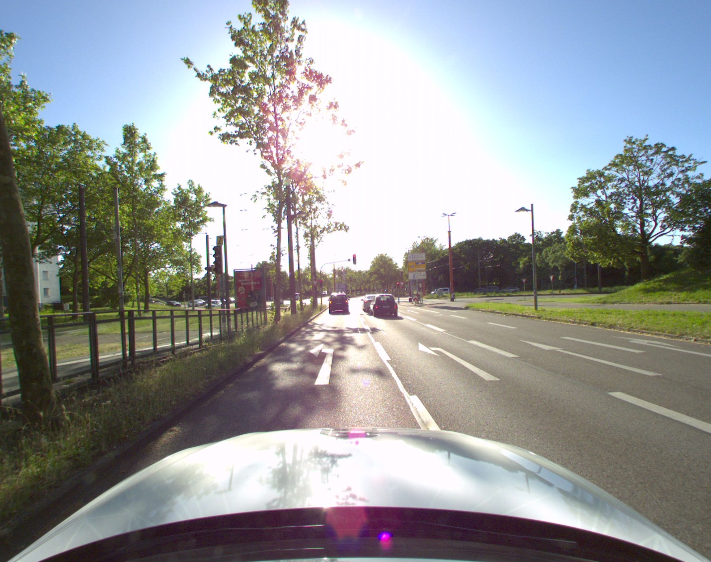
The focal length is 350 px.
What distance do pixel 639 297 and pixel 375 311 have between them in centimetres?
1627

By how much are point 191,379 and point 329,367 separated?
2.90m

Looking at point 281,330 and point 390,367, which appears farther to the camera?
point 281,330

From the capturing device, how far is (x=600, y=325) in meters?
13.8

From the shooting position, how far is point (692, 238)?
76.3ft

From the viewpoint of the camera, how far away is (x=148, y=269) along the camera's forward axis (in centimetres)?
4290

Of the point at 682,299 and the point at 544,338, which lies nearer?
the point at 544,338

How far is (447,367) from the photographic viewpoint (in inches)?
281

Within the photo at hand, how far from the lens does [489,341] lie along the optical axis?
10.8 meters

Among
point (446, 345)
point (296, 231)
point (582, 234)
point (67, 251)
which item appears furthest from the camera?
point (67, 251)

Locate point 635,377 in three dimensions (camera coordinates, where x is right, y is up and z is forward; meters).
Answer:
(4.83, -1.66, 6.19)

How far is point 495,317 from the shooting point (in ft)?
67.7

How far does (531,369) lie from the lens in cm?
699

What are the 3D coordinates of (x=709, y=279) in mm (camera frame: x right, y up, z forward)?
(19897, 38, 20531)

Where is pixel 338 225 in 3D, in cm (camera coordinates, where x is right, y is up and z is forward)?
(-177, 516, 3377)

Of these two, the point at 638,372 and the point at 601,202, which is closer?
the point at 638,372

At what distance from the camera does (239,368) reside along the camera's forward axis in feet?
22.3

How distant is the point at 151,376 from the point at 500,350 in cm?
801

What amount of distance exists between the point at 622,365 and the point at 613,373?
0.87 metres

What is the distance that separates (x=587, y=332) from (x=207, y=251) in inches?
1409

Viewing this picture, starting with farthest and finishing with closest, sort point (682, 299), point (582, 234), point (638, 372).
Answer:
point (582, 234)
point (682, 299)
point (638, 372)

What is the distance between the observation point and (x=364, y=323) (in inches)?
720

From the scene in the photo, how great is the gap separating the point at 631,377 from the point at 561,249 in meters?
56.3
